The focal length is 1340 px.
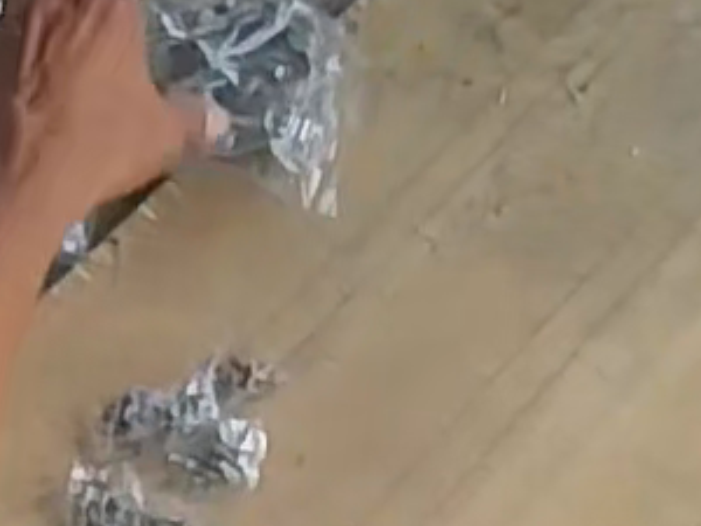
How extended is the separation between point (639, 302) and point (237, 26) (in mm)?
222

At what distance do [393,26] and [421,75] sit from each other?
0.103ft

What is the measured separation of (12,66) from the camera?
47.0cm

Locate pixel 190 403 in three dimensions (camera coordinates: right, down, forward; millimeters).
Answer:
(-68, 60, 570)

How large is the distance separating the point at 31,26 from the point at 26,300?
138 millimetres

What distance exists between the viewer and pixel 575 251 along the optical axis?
0.618 m

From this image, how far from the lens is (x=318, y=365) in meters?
0.591

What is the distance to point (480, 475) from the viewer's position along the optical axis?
22.32 inches

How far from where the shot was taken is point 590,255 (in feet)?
2.021

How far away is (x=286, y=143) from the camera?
2.042 feet

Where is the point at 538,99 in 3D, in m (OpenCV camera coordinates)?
(0.092, -0.079, 0.656)

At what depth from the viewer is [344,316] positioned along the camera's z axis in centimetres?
60.5

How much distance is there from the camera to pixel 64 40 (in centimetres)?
47.4

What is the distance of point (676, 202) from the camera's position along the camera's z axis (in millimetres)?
624

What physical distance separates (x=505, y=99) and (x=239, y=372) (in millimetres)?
192

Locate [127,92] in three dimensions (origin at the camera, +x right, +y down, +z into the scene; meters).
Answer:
(-0.079, -0.060, 0.478)

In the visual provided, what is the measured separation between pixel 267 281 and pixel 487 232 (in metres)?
0.104

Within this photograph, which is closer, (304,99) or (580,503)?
(580,503)

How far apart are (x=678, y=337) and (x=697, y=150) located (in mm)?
99
